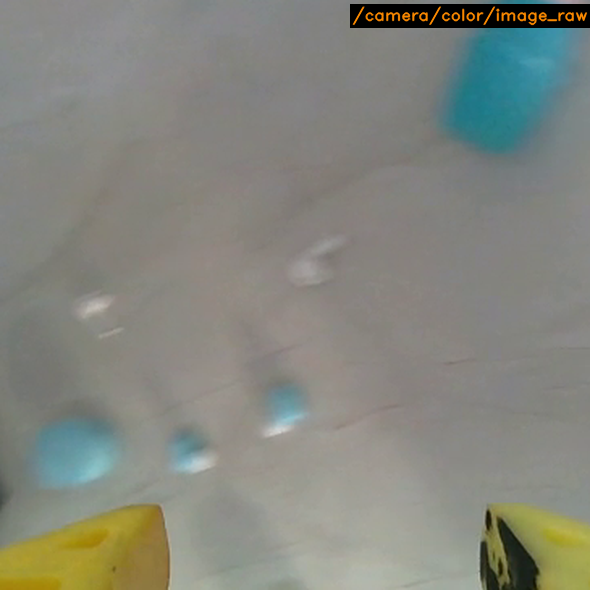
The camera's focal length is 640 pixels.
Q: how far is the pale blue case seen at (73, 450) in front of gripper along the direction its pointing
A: Close to 24.6 cm.
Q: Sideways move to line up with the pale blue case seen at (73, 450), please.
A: Around 15.3 cm to the left.
